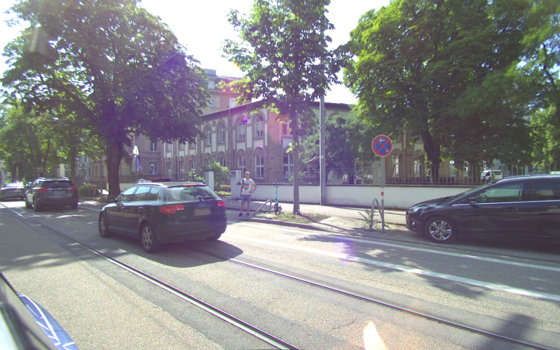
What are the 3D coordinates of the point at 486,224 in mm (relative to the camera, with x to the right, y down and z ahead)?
(4433, 1039, 6127)

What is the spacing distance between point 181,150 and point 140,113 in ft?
55.4

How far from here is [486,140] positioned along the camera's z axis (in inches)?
644

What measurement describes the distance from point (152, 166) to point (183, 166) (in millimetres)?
14592

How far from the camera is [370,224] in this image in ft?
28.3

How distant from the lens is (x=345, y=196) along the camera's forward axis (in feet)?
44.6

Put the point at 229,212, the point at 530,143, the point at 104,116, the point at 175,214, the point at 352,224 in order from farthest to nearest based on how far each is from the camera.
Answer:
1. the point at 104,116
2. the point at 530,143
3. the point at 352,224
4. the point at 229,212
5. the point at 175,214

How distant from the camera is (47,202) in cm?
1387

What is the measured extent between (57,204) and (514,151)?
23.4 m

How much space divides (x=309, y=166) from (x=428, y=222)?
38.4 ft

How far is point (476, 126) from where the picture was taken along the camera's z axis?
18856mm

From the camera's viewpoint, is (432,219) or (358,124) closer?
(432,219)

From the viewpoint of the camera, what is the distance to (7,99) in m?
22.4

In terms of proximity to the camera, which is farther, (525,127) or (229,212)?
(525,127)

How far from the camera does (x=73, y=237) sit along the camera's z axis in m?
7.66

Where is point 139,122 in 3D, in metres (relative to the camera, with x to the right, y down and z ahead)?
(-9.71, -3.60, 20.72)

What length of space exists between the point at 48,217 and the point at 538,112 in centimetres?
2290

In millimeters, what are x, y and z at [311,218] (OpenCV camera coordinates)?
(1243, 1486, 10056)

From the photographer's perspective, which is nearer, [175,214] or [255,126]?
[175,214]

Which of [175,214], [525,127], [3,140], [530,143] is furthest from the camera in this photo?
[3,140]

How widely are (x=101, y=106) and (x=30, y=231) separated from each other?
14923 mm

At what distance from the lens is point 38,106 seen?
2201 cm

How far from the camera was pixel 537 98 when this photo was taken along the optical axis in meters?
13.7
